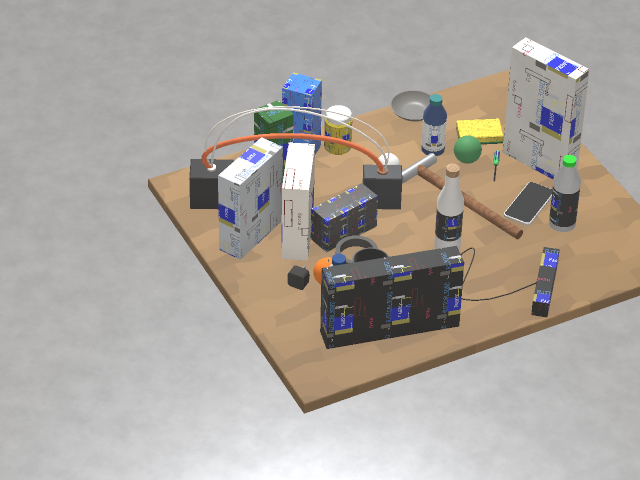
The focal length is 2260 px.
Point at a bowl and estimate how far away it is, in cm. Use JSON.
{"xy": [410, 104], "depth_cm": 553.0}
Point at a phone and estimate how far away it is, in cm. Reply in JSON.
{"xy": [528, 203], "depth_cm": 525.0}
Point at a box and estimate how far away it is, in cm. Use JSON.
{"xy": [544, 107], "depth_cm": 522.2}
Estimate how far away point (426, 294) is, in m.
4.86
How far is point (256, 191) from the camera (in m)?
5.03
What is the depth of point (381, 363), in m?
4.86
